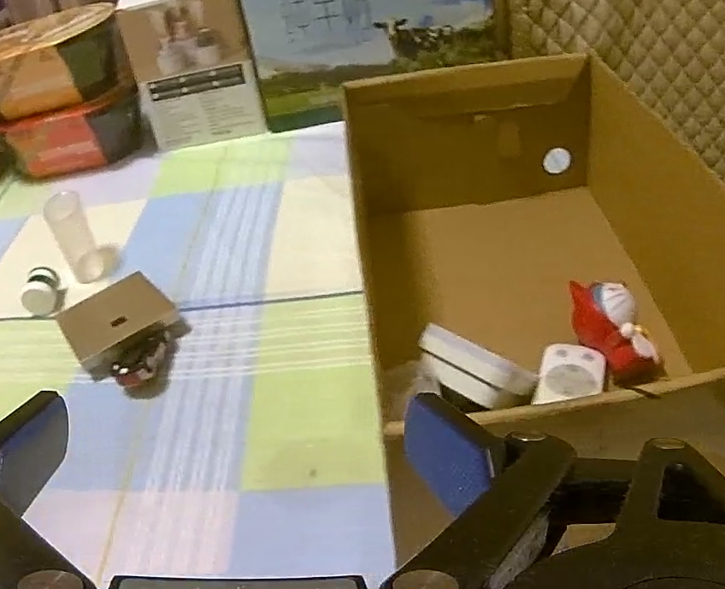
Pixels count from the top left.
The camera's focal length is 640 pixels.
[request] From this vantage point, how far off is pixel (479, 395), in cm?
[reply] 35.2 centimeters from the camera.
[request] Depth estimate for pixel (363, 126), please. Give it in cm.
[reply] 50.4 centimeters from the camera.
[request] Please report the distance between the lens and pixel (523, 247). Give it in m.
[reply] Approximately 0.512 meters.
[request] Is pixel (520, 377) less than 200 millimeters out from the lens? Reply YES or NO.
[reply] NO
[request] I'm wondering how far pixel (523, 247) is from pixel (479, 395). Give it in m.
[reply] It comes to 0.197 meters.
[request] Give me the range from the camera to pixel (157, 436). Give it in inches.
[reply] It's roughly 16.0 inches from the lens.
